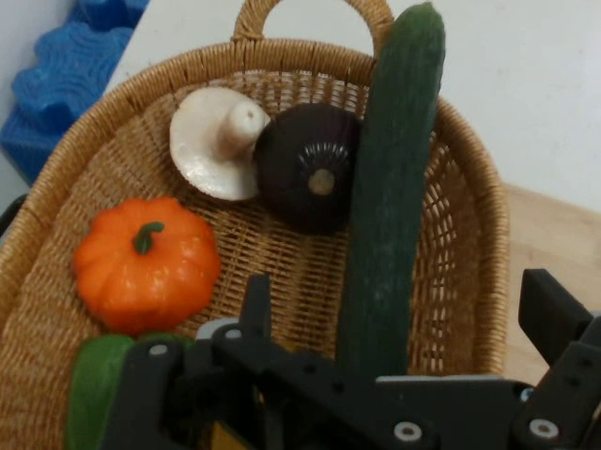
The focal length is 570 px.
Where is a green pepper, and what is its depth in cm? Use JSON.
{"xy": [95, 397], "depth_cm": 26.8}
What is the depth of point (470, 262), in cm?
32.6
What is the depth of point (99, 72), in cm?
56.6
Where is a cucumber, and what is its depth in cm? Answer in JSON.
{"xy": [391, 196], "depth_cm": 29.4}
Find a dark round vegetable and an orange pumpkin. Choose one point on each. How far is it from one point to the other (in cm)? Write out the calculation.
Dark round vegetable: pixel (306, 173), depth ≈ 32.8 cm
Orange pumpkin: pixel (146, 262), depth ≈ 31.7 cm
Gap across the image ≈ 10.3 cm
Depth gap = 32.8 − 31.7 = 1.1 cm
Distance = √(gap across the image² + depth gap²) = √(10.3² + 1.1²) = 10.4 cm
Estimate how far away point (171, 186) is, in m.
0.404
